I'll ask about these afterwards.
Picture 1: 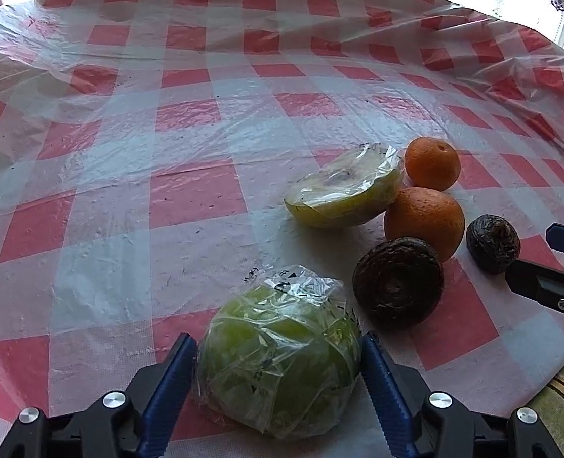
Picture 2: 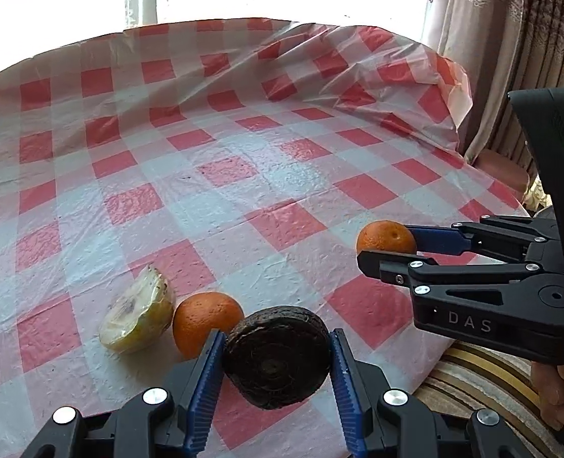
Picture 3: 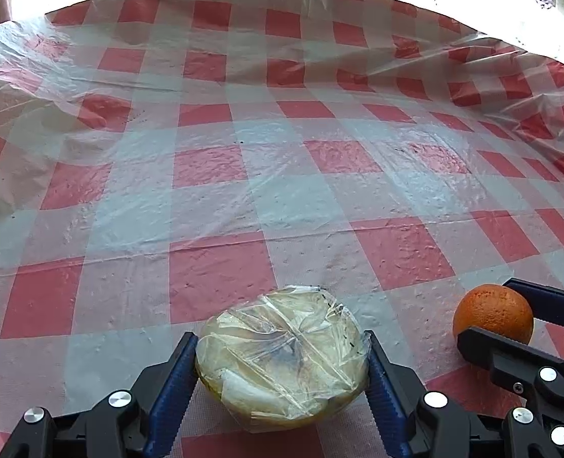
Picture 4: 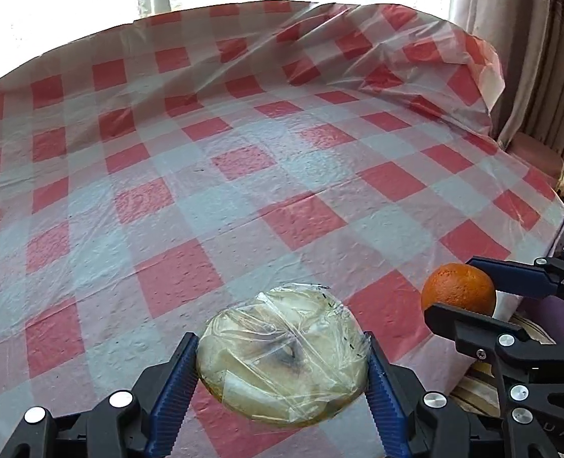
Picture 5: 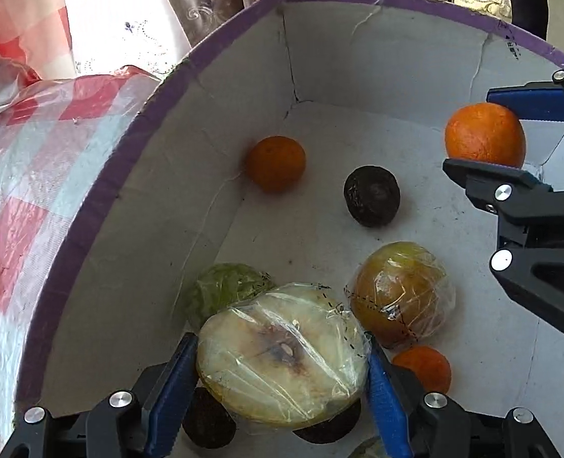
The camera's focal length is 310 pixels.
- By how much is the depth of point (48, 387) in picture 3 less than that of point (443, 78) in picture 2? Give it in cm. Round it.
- 32 centimeters
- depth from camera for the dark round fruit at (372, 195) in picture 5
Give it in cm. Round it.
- ~19 centimeters
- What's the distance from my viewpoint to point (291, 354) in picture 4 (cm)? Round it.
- ~10 centimeters
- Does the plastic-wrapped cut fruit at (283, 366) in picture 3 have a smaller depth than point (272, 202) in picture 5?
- Yep
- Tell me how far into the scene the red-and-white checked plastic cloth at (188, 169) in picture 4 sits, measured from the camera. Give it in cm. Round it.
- ~33 centimeters
